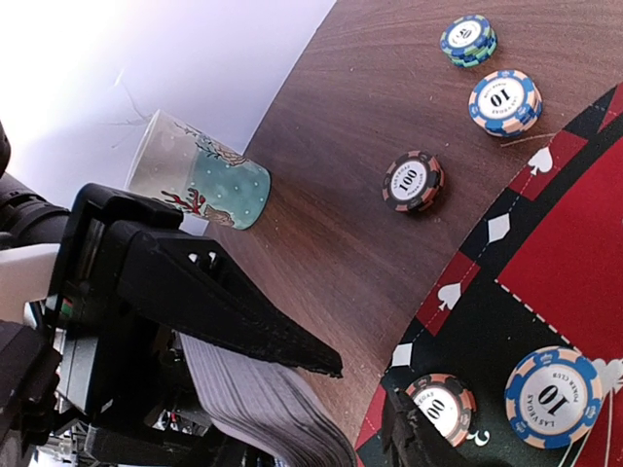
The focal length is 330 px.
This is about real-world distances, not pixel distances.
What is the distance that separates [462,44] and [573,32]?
0.252 feet

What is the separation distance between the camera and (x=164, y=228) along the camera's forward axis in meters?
0.117

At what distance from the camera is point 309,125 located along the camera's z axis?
32.9 centimetres

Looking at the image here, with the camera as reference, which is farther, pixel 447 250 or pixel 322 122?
pixel 322 122

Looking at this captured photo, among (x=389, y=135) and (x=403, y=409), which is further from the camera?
(x=389, y=135)

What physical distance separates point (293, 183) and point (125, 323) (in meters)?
0.236

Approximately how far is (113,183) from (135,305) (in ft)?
1.490

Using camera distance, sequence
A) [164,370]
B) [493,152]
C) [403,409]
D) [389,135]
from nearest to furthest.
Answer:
[403,409]
[164,370]
[493,152]
[389,135]

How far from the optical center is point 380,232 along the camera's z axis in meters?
0.212

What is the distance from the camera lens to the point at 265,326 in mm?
95

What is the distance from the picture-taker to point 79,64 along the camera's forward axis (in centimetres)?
33.5

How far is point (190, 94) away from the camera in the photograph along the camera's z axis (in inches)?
16.56

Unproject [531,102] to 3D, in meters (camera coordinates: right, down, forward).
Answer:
(0.108, -0.065, 0.134)

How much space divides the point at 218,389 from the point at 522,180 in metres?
0.159

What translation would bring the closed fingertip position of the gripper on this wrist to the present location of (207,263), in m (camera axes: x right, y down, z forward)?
(-0.044, -0.042, 0.033)

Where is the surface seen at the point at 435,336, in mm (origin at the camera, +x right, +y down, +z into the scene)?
(61, 54, 156)

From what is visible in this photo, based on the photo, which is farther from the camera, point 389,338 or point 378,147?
point 378,147

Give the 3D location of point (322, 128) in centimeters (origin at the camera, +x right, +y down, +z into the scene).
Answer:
(0.6, -9.8, 30.6)

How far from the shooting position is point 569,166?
4.88 inches

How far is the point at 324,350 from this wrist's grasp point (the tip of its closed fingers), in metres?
0.025

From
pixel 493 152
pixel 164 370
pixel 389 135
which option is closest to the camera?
pixel 164 370

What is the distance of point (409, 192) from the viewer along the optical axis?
18.9cm

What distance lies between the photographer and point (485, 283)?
0.474 feet

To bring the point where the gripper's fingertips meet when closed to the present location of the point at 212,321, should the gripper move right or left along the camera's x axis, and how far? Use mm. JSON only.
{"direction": "left", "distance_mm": 30}

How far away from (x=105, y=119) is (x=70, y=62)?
10.3cm

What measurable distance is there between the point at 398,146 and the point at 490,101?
0.258 feet

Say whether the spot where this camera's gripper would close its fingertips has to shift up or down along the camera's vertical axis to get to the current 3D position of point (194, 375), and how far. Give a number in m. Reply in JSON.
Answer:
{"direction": "up", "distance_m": 0.019}
